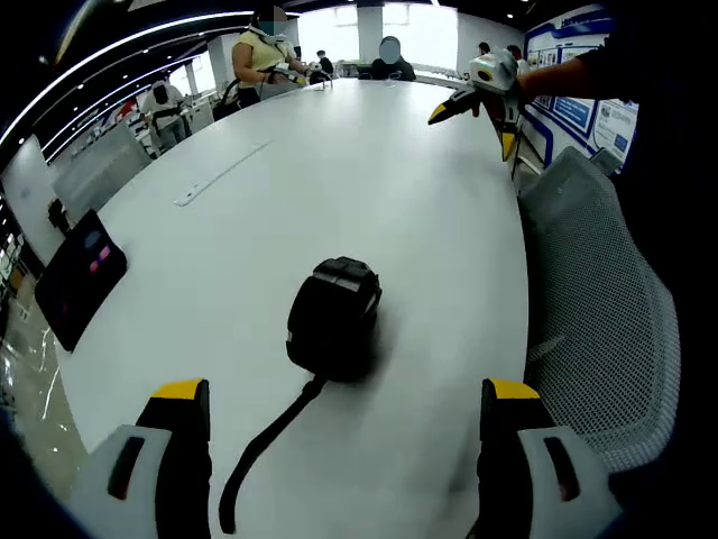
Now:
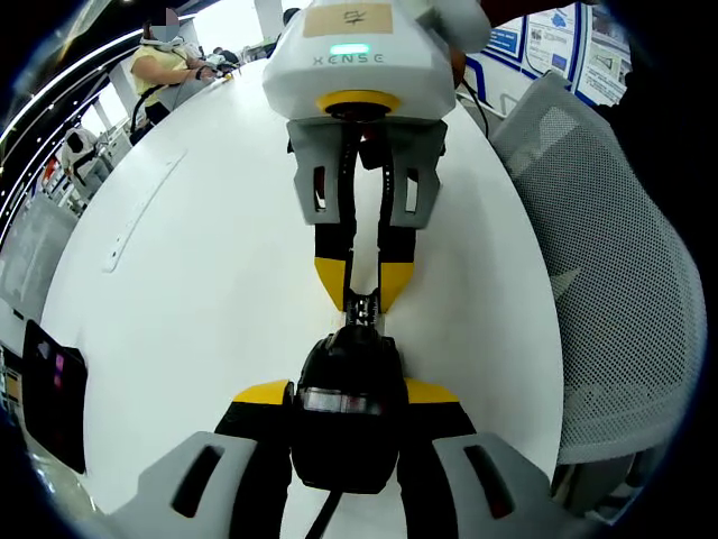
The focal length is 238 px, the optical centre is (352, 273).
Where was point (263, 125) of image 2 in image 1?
[342, 139]
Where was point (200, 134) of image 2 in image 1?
[287, 129]
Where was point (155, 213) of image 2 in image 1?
[235, 178]
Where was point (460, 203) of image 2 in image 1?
[473, 235]
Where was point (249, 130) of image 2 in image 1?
[330, 140]
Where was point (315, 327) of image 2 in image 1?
hidden
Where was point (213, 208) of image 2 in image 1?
[287, 188]
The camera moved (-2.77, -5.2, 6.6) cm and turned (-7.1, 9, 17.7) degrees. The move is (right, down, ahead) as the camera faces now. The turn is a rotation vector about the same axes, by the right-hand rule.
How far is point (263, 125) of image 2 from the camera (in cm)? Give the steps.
In image 1: (342, 139)
Lens distortion: too large to triangulate
Depth by eye ≈ 37.2 cm
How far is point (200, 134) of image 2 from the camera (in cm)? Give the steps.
In image 1: (287, 129)
Lens distortion: too large to triangulate
Depth by eye ≈ 42.1 cm
